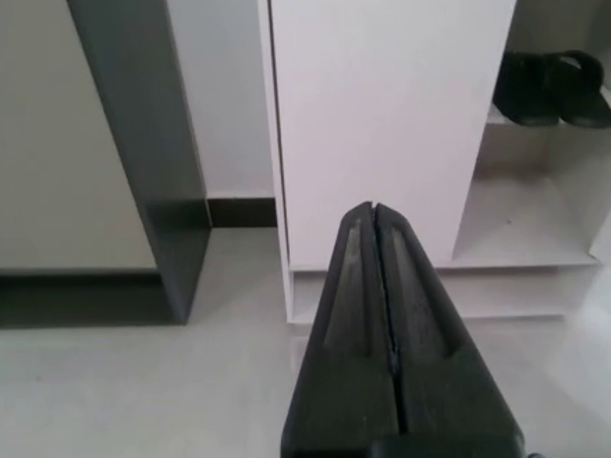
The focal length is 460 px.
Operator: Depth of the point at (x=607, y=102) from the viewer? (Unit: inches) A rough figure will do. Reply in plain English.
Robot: Looking through the camera, the point at (x=607, y=102) is about 28 in away.
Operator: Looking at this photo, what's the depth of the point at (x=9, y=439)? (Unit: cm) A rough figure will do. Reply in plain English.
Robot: The depth of the point at (x=9, y=439) is 74 cm.
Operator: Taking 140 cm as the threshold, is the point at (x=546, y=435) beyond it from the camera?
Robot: no
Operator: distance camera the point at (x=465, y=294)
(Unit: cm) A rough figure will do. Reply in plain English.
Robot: From the lens, the point at (x=465, y=294) is about 87 cm away.
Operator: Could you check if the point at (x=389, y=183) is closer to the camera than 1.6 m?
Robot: yes
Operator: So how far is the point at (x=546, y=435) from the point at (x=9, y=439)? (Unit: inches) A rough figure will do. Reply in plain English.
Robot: Going straight from the point at (x=546, y=435) to the point at (x=9, y=439) covers 34 in.
